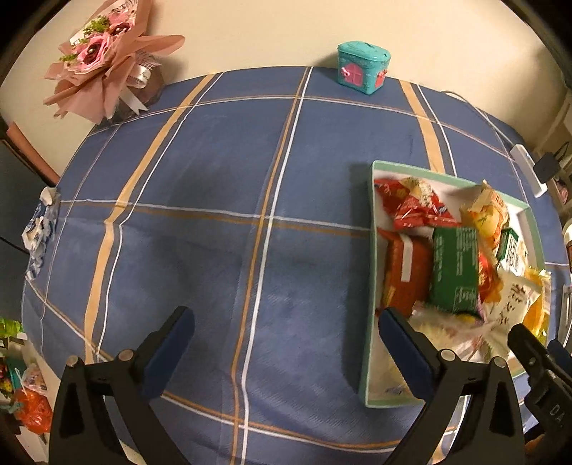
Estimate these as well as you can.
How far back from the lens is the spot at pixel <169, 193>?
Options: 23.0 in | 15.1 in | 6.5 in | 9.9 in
9.9 in
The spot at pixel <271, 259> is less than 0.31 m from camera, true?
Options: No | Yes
Yes
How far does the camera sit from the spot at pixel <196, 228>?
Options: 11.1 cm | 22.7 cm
22.7 cm
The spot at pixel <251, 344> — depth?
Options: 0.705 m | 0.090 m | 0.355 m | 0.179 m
0.179 m
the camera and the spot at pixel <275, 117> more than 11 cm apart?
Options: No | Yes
Yes
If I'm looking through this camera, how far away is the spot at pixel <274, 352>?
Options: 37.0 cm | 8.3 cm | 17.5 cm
17.5 cm
